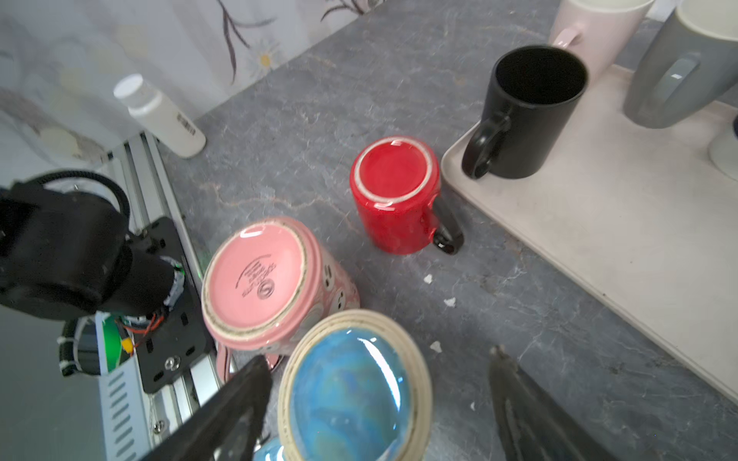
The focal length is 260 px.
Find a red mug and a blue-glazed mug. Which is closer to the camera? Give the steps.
Red mug: at (406, 215), depth ≈ 22.7 cm
Blue-glazed mug: at (354, 389), depth ≈ 13.8 cm
Comparison: 13.8 < 22.7
Answer: blue-glazed mug
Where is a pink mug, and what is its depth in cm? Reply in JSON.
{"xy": [275, 284], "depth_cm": 17.5}
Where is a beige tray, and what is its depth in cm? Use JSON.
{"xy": [626, 208], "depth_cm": 26.7}
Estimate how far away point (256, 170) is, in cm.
39.4
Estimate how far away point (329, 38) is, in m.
0.54
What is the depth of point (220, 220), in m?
0.36
